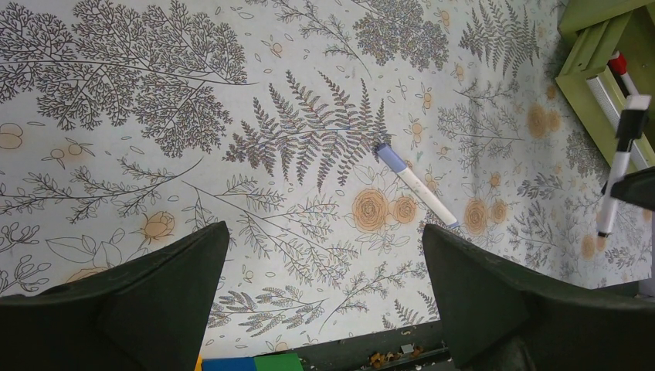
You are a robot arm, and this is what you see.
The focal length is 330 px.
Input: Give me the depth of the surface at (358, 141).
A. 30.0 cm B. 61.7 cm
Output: A. 30.0 cm
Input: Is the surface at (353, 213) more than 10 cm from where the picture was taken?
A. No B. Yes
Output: B. Yes
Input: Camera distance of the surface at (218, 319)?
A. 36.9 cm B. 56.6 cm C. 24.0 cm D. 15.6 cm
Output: C. 24.0 cm
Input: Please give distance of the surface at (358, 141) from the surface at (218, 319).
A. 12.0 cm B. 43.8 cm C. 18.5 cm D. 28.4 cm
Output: C. 18.5 cm
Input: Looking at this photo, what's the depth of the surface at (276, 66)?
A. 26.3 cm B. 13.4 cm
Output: A. 26.3 cm
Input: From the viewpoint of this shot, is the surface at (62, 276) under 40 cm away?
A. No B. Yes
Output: B. Yes
